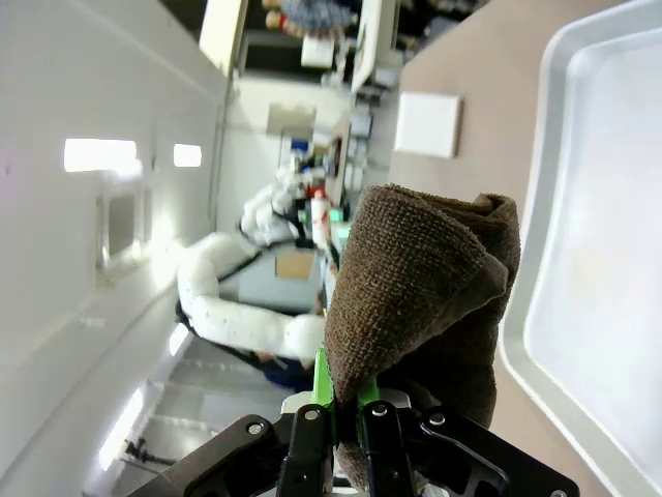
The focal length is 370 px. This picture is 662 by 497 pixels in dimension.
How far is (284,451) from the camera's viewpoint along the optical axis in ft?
0.341

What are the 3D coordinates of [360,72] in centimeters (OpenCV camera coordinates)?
(15.6, -97.3, 185.6)

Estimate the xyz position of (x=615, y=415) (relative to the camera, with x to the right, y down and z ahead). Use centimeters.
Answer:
(22.8, 12.8, 22.1)

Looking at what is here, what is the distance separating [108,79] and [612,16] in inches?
122.30

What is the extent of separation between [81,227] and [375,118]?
4.546m

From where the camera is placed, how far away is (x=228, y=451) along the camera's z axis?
0.095 m

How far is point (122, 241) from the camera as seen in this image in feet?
9.897

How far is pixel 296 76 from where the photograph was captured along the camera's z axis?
19.074 ft

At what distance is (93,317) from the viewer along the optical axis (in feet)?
8.343

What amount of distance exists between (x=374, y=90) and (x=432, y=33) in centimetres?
221.4

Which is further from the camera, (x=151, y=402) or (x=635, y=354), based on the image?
(x=151, y=402)

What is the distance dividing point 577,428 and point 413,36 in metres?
4.300

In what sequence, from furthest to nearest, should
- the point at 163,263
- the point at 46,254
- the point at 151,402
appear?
1. the point at 163,263
2. the point at 151,402
3. the point at 46,254

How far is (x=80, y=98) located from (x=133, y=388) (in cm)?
275.4

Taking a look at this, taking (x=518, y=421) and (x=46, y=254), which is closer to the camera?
(x=518, y=421)

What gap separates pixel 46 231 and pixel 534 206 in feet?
8.317

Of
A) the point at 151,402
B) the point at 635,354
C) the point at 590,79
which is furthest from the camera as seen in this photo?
the point at 151,402

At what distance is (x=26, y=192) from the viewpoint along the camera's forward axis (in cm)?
164.7

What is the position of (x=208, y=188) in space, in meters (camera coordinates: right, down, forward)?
(-1.917, -1.040, 5.642)

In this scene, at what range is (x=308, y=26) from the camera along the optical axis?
3.682 meters

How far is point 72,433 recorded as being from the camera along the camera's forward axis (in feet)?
6.972

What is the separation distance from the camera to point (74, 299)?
2.285 metres

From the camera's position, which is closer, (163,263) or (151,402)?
(151,402)
